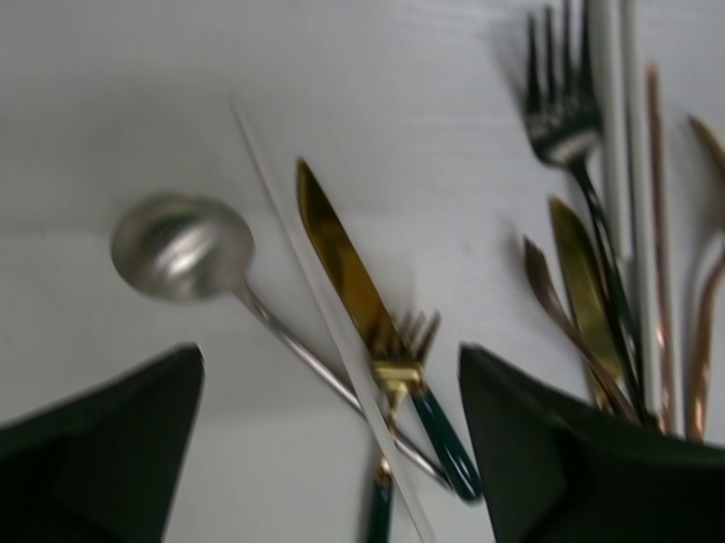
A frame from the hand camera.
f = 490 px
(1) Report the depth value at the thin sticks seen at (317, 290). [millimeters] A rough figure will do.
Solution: 206
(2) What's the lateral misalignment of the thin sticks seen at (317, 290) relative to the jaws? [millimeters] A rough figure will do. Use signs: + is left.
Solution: 6
